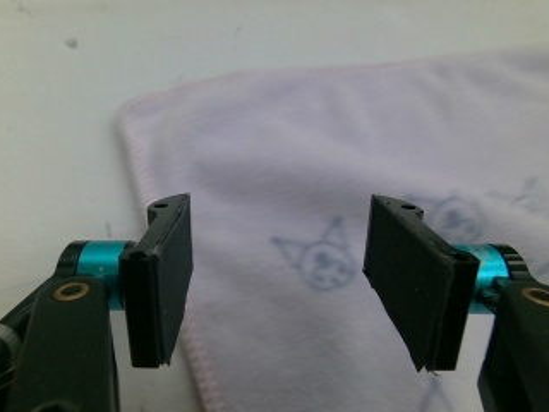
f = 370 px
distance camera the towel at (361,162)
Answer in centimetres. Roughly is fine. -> Estimated at 16 centimetres.
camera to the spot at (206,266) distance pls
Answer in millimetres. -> The camera is 122 millimetres from the spot at (206,266).
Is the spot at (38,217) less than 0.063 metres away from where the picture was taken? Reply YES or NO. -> NO.
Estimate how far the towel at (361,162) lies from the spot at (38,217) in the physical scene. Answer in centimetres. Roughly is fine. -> Somewhere around 13 centimetres.
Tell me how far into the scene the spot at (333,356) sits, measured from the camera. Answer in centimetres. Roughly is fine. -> I'd estimate 12 centimetres.
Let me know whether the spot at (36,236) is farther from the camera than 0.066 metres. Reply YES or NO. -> YES.
